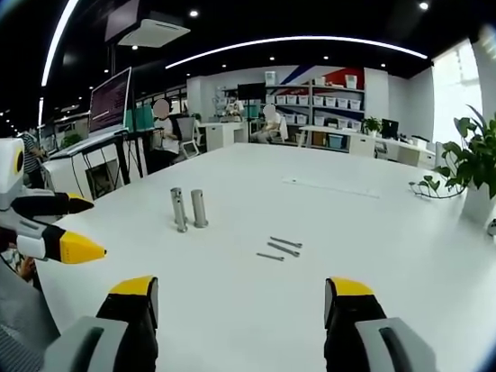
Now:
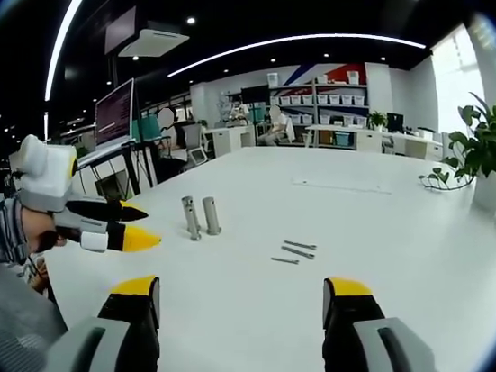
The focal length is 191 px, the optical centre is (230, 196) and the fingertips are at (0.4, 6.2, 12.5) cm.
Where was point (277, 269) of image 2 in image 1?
[263, 265]
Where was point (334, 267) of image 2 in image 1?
[320, 265]
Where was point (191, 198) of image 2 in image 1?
[179, 190]
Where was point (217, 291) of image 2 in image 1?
[202, 284]
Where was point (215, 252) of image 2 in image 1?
[203, 245]
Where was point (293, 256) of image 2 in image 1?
[279, 252]
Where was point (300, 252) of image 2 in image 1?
[285, 249]
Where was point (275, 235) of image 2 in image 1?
[261, 230]
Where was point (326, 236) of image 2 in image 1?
[313, 235]
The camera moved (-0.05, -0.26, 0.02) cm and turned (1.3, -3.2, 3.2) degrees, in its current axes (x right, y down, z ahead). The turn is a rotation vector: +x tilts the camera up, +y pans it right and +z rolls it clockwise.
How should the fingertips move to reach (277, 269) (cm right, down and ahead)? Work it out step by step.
Match in image 1: (263, 265)
Lens distortion: small
Without the rotation = (263, 265) rotated by (-1.3, 3.2, -3.2) degrees = (278, 269)
Parallax in x = 278 - 277 = 1 px, too small to triangulate
Depth by eye ≈ 23.3 cm
Right of the camera ≈ 6.1 cm
Down from the camera ≈ 9.5 cm
From the fingertips = (right, down, depth) - fingertips = (6.1, 9.5, 23.3) - (0.4, 6.2, 12.5) = (5.7, 3.3, 10.8) cm
Between the fingers? no
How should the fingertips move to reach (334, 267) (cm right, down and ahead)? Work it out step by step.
Match in image 1: (320, 265)
Lens distortion: too large to triangulate
Depth by eye ≈ 21.5 cm
Right of the camera ≈ 13.8 cm
Down from the camera ≈ 9.4 cm
From the fingertips = (right, down, depth) - fingertips = (13.8, 9.4, 21.5) - (0.4, 6.2, 12.5) = (13.4, 3.2, 9.0) cm
Between the fingers? no
